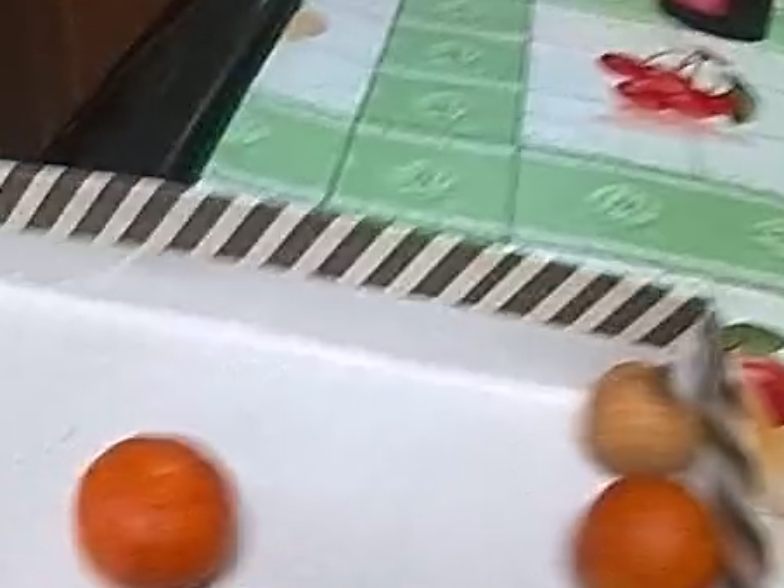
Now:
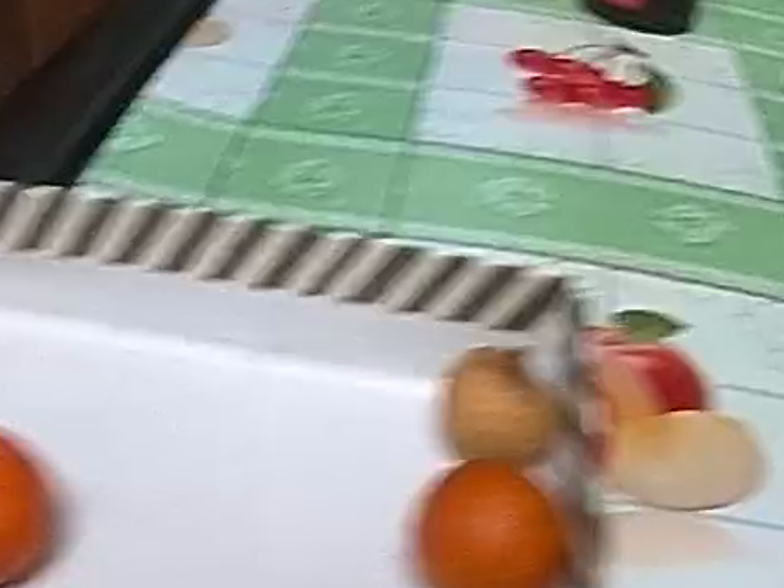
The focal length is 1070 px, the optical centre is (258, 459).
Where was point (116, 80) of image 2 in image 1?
[221, 72]
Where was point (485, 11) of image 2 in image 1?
[568, 12]
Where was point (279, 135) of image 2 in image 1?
[388, 134]
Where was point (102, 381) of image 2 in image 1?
[255, 384]
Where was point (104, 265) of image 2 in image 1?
[255, 268]
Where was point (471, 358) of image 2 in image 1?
[618, 372]
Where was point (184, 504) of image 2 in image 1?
[350, 510]
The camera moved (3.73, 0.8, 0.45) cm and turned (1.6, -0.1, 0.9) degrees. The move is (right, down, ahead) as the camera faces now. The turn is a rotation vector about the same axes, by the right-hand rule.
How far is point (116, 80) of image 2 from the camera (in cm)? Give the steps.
Same point in image 1: (221, 72)
Lens distortion: too large to triangulate
Depth by eye ≈ 37.8 cm
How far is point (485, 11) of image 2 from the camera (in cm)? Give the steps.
Same point in image 1: (568, 12)
Lens distortion: too large to triangulate
Depth by eye ≈ 44.8 cm
